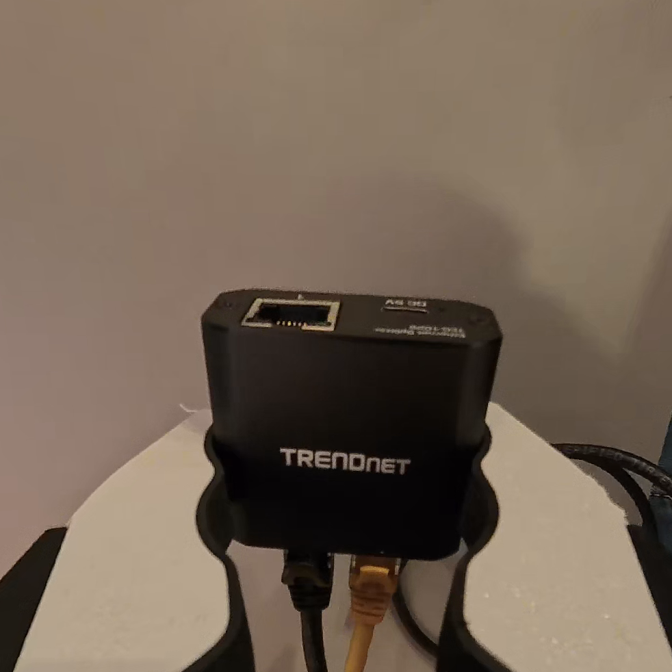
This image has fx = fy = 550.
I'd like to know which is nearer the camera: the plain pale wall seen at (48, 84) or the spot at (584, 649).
The spot at (584, 649)
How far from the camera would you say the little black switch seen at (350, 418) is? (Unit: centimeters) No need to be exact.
Around 10 cm
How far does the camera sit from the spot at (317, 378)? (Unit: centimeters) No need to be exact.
Around 10 cm
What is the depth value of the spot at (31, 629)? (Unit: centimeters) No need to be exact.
Around 7 cm
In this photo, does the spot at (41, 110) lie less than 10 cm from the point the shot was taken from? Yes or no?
No
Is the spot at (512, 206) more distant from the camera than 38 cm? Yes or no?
No
